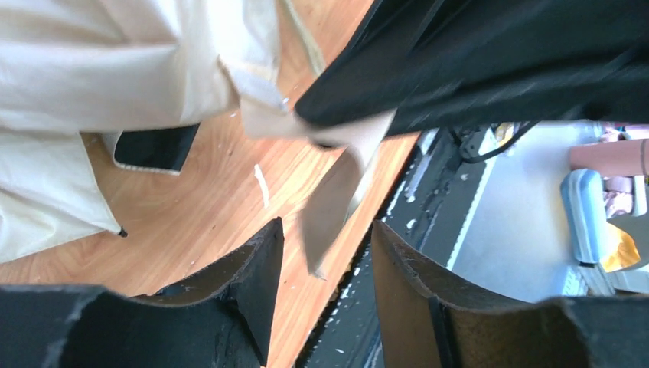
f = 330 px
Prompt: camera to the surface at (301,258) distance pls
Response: 274 mm

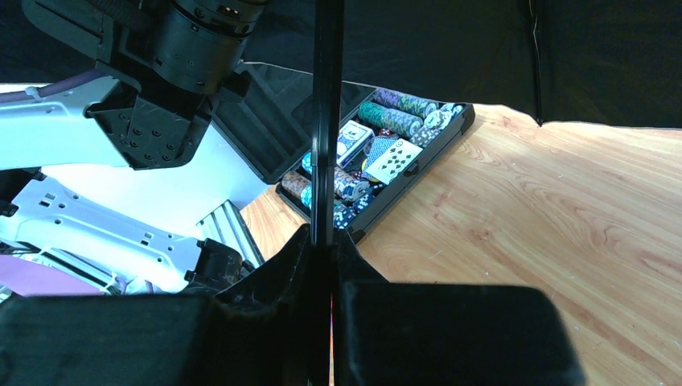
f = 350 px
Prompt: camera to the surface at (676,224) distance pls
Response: 369 mm

